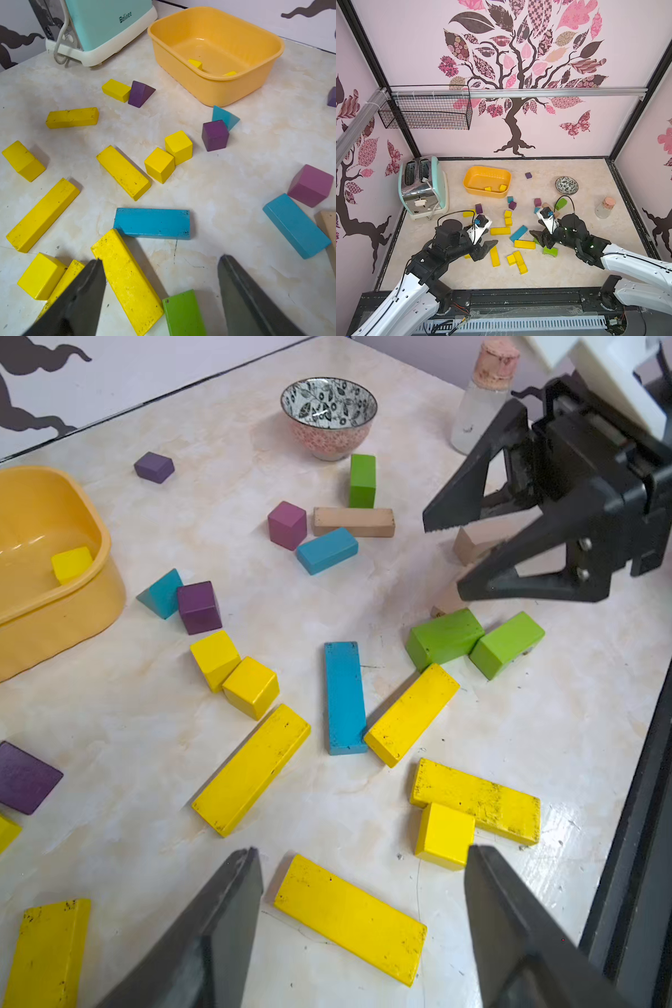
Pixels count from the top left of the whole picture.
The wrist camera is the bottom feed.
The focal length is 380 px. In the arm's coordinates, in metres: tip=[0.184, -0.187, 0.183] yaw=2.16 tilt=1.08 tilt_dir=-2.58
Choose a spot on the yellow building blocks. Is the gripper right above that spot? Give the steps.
Yellow building blocks: at (351, 917)
Going straight down, the gripper lands at: (343, 907)
Error right in the picture ≈ 0.005 m
Error up in the picture ≈ -0.005 m
Picture right, in the arm's axes = (cos(yaw), sin(yaw)) = (cos(2.16), sin(2.16)) = (-0.556, 0.831)
Picture up, in the arm's axes = (-sin(yaw), cos(yaw)) = (-0.831, -0.556)
Move = error right × picture right + error up × picture up = 0.005 × (-0.556, 0.831) + (-0.005) × (-0.831, -0.556) = (0.001, 0.007) m
Target = tip + move = (0.184, -0.187) + (0.001, 0.007) = (0.185, -0.180) m
Distance to move = √(0.001² + 0.007²) = 0.007 m
Lined up (within 0.02 m)? 0.007 < 0.02, so yes
